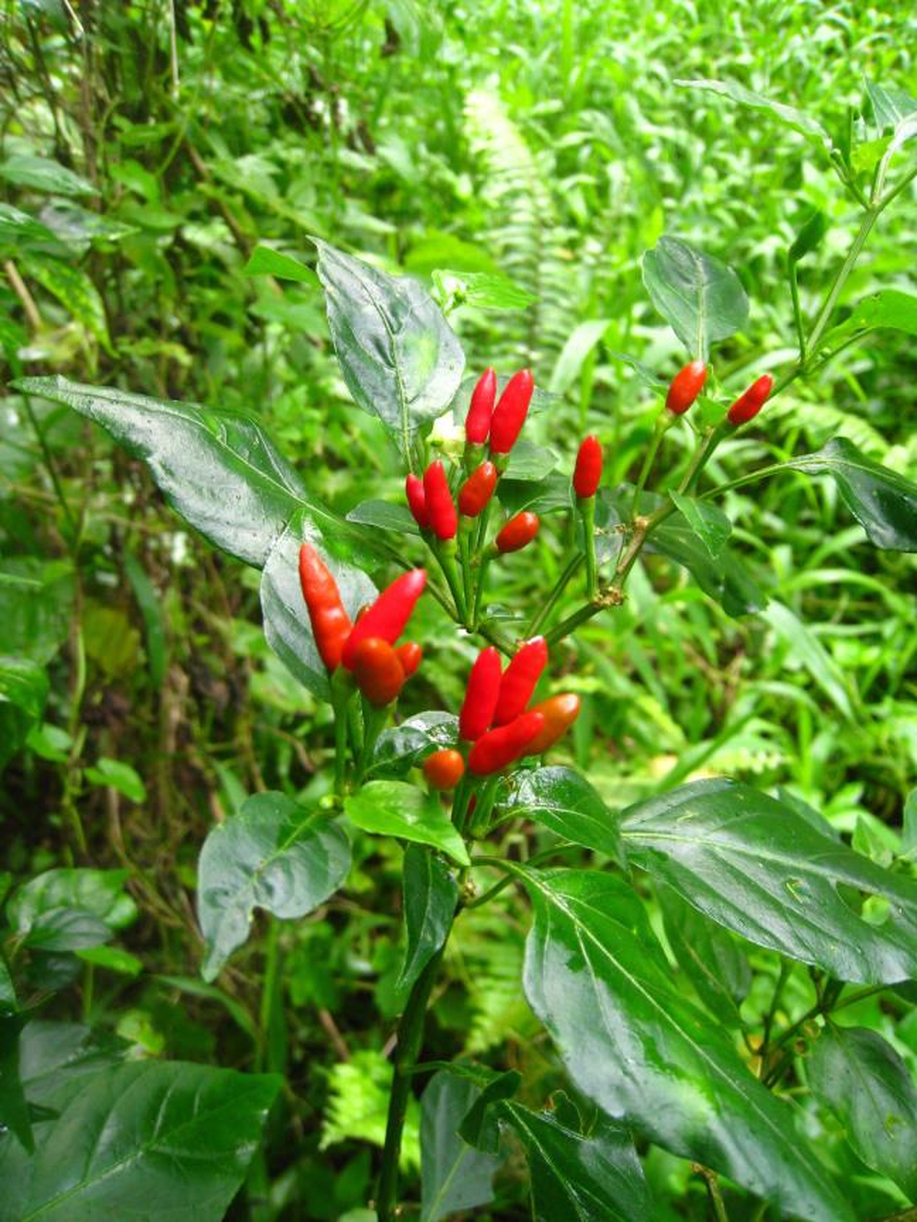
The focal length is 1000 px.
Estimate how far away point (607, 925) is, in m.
0.19
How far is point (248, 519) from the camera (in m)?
0.21
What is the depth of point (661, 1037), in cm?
17.6
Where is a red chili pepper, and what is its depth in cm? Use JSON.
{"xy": [323, 607], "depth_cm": 19.7}
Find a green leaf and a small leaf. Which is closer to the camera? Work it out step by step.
Green leaf: at (203, 466), depth ≈ 20.9 cm
Small leaf: at (265, 870), depth ≈ 17.4 cm
Compare the depths: 17.4 < 20.9
Answer: small leaf
